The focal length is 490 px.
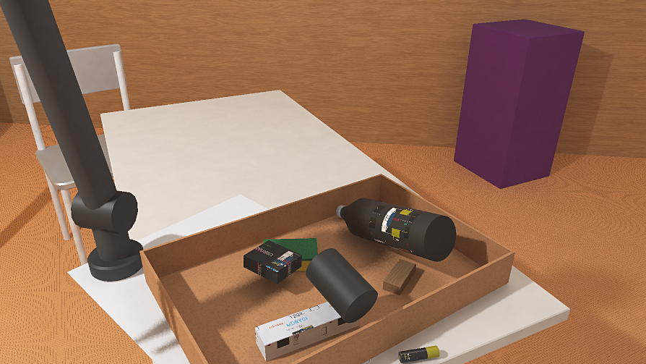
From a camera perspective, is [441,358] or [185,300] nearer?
[441,358]

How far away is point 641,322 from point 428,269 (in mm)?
1323

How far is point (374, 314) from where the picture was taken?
0.890m

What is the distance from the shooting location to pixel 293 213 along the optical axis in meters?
1.114

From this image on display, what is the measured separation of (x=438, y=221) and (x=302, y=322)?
12.19 inches

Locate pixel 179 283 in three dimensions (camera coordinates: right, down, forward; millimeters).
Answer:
(-283, 200, 965)

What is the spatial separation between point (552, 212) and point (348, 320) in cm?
210.6

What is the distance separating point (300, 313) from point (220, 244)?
27.9 cm

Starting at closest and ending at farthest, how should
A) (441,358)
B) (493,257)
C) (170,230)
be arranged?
(441,358)
(493,257)
(170,230)

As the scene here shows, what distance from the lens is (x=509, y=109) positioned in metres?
2.573

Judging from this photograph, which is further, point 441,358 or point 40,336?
point 40,336

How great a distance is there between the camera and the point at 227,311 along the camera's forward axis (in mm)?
895

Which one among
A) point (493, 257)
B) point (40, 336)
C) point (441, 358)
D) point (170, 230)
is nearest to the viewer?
point (441, 358)

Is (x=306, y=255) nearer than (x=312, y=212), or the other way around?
(x=306, y=255)

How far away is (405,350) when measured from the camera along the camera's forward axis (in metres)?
0.799

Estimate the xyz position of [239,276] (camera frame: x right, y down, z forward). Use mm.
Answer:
(-168, 191, 984)

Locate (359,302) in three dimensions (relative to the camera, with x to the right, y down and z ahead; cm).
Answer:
(5.7, 18.6, 75.8)

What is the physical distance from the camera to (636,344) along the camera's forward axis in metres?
1.738

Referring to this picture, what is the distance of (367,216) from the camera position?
1.027 meters

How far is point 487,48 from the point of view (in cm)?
263.2

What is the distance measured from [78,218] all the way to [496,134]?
229.3 centimetres

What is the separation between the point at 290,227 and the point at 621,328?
55.96 inches

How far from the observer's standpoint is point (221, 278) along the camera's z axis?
0.978m
